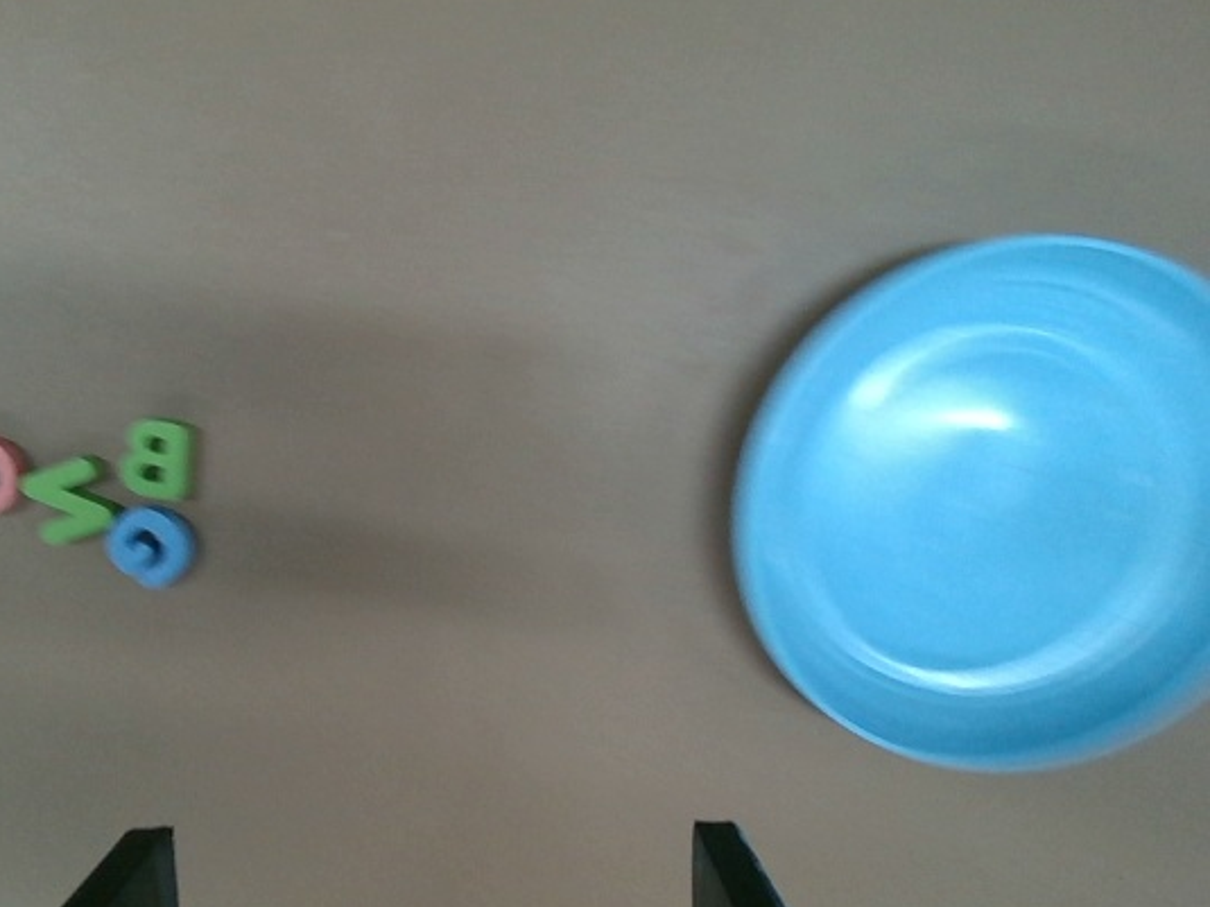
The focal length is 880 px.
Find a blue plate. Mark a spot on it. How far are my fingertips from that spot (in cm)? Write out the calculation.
Where the fingertips would meet: pixel (433, 840), depth ≈ 16.4 cm
Blue plate: pixel (996, 507), depth ≈ 33.5 cm
Ahead = object depth - fingertip depth = 33.5 - 16.4 = 17.1 cm
Right of the fingertips ≈ 20.5 cm
Down from the fingertips ≈ -6.5 cm
Total distance = √(ahead² + right² + down²) = √(17.1² + 20.5² + (-6.5)²) = 27.5 cm
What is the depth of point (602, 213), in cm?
32.6
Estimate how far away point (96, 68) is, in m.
0.325
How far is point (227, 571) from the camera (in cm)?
36.2
